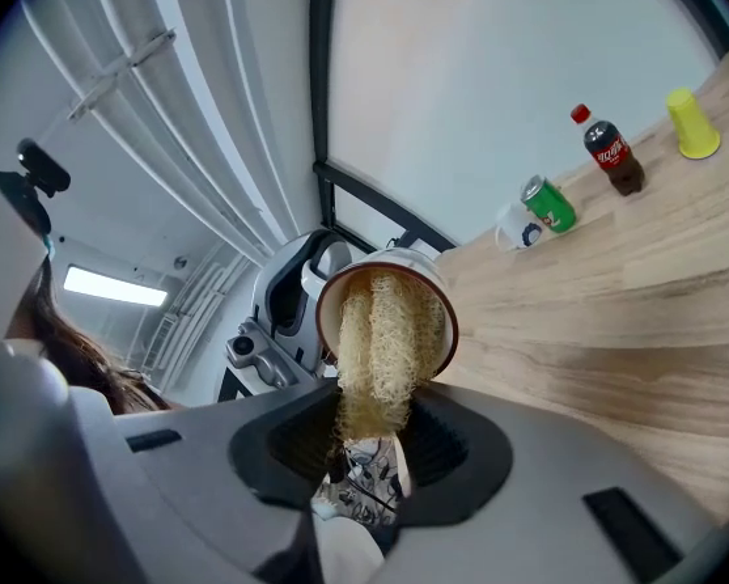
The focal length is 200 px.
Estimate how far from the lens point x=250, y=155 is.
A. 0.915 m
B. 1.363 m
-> A
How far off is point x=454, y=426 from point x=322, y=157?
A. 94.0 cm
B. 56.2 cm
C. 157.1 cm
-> C
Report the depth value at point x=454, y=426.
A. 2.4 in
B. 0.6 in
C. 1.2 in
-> A
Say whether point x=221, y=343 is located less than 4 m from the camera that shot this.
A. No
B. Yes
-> B
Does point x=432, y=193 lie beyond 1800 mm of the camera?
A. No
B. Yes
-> A
